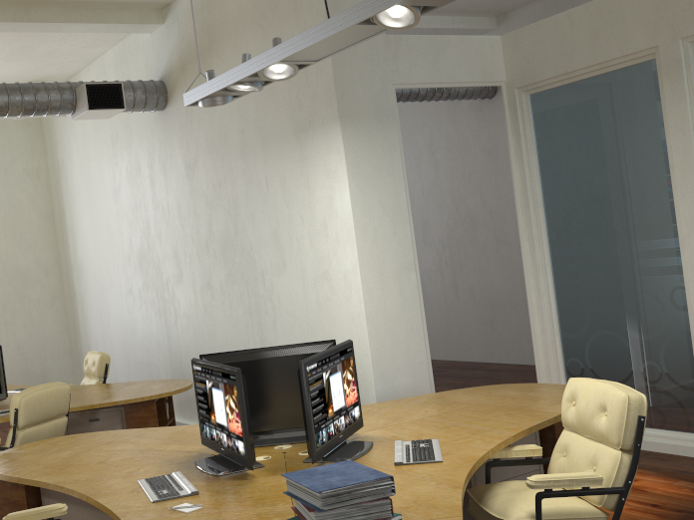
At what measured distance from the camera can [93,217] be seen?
11.0m

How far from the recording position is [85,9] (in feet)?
27.3

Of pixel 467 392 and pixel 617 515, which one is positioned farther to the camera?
pixel 467 392

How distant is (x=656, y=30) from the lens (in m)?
6.66

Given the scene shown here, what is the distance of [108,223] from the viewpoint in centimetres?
1061

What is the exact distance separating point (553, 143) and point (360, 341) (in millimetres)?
2330

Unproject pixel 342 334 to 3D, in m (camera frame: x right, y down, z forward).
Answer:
(-0.04, 0.58, 6.98)

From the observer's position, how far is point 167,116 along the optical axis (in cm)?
899

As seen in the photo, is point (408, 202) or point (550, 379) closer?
point (408, 202)

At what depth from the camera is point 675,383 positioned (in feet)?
22.8

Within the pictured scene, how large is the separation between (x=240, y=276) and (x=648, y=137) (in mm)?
3543

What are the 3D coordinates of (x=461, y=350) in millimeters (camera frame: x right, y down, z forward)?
(1560, 1264, 12796)

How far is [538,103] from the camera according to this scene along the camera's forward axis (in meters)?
7.63

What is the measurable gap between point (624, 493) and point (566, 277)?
3.54 meters

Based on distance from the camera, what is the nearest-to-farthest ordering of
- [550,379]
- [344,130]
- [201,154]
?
[344,130]
[550,379]
[201,154]

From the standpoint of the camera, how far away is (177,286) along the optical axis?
9230mm

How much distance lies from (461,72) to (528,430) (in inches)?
139

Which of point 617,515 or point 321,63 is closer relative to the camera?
point 617,515

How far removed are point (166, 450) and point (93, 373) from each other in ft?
14.0

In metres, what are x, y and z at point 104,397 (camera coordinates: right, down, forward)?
(-2.16, 1.24, 7.68)

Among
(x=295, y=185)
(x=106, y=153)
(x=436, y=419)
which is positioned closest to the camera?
(x=436, y=419)

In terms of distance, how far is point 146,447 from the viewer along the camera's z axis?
5.34 metres

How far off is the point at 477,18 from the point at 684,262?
222 inches
